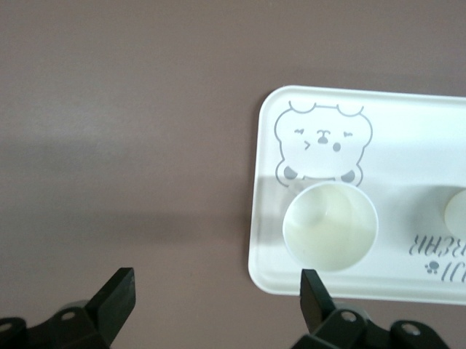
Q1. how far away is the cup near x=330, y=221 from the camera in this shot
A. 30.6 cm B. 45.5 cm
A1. A

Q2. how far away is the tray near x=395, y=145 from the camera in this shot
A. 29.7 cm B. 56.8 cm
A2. A

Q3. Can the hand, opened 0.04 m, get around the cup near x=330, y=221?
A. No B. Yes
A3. A

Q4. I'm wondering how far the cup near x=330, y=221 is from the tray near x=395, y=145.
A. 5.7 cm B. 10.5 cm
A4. B

